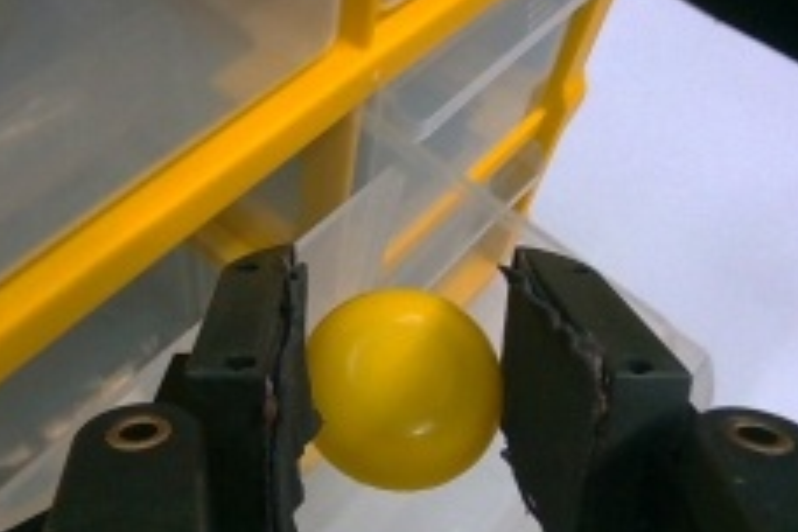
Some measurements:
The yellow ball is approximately 0.023 m in width.
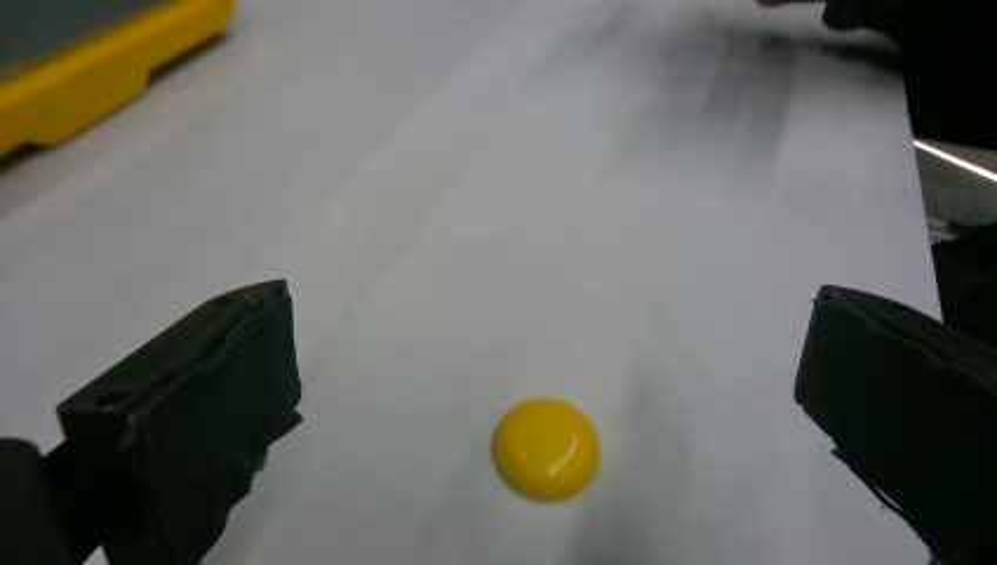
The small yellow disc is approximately 0.028 m in width.
